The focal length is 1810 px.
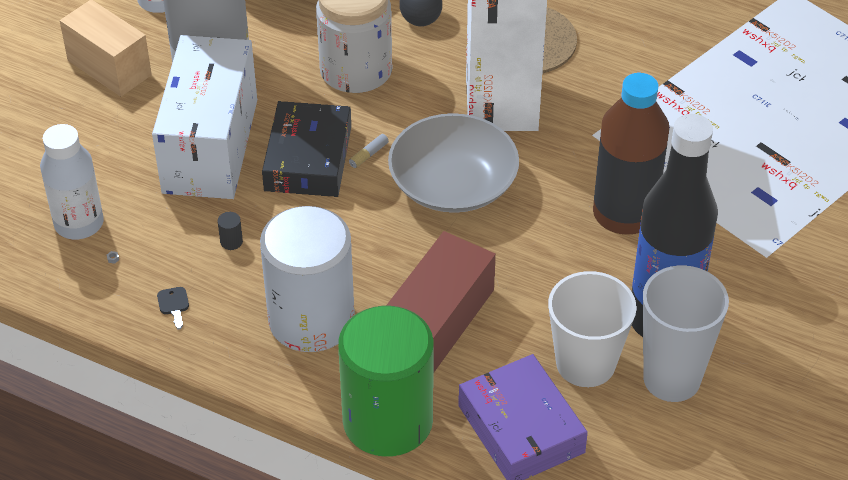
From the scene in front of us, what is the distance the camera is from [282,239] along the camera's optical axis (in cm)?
147.2

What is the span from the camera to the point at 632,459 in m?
1.46

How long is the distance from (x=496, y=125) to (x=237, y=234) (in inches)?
10.31

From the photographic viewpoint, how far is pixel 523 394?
1.47 metres

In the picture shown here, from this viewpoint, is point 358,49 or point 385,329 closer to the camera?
point 385,329

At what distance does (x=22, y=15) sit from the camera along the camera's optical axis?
5.953ft

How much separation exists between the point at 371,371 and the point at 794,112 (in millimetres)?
564

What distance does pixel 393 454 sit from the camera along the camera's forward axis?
1458 millimetres

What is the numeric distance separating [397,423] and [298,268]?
14.8cm

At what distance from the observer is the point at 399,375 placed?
138.4 centimetres

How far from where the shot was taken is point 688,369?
146.0 centimetres

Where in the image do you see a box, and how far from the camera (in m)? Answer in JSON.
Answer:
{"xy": [205, 117], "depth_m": 1.608}

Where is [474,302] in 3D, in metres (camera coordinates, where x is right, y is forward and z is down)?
(0.043, 1.544, 0.053)

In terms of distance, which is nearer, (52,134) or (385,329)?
(385,329)

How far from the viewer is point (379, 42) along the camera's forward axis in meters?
1.70

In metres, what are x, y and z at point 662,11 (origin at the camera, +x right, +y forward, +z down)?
(0.239, 1.818, -0.229)

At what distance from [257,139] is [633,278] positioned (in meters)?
0.40

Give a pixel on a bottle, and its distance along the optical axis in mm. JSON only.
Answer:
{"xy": [677, 210], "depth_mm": 1426}

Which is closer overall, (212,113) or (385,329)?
(385,329)
